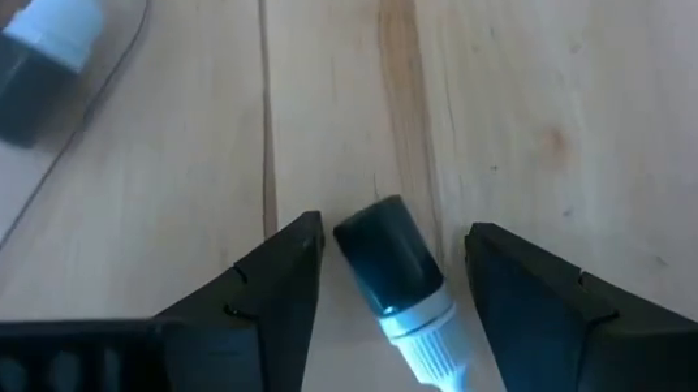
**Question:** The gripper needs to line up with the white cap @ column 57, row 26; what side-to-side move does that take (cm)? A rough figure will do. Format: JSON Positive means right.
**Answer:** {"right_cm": -8}

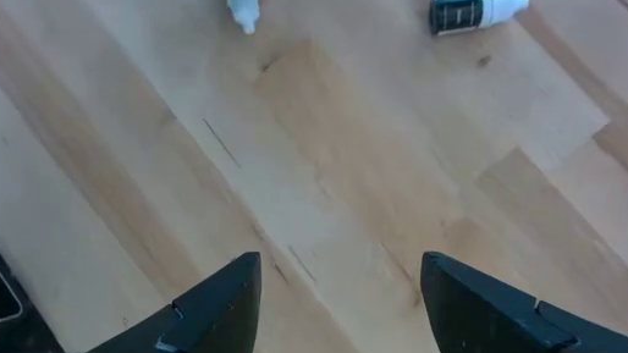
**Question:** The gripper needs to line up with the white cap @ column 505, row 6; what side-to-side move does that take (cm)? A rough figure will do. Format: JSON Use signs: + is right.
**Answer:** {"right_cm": 9}

